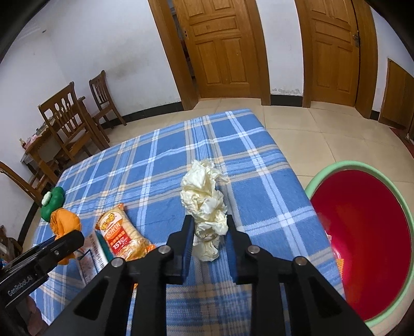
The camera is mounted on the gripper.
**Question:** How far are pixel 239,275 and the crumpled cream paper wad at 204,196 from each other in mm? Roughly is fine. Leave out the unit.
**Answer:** 64

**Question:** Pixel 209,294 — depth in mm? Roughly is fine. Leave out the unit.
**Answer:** 106

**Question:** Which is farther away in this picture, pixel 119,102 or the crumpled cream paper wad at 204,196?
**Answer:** pixel 119,102

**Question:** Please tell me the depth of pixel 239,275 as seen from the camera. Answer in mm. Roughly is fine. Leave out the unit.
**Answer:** 62

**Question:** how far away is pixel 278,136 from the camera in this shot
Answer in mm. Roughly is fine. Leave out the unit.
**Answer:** 1085

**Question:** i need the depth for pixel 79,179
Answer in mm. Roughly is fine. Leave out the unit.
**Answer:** 281

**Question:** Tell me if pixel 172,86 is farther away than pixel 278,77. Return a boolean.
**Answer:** true

